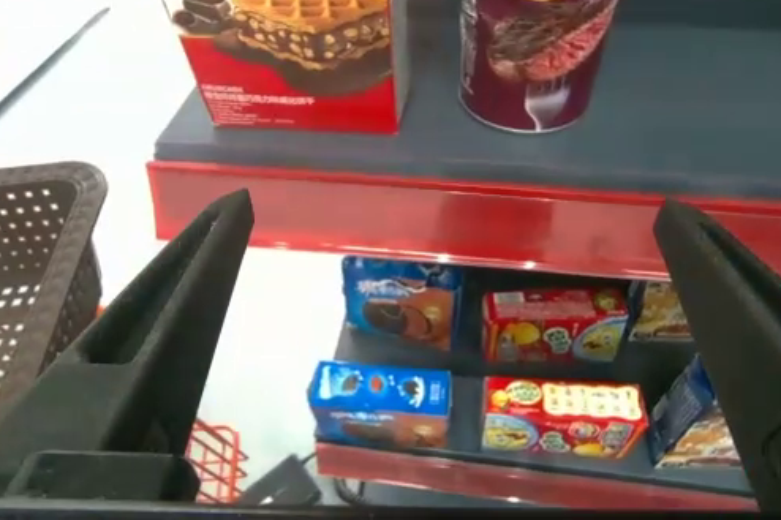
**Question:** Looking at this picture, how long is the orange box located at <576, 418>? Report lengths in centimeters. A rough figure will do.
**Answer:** 14 cm

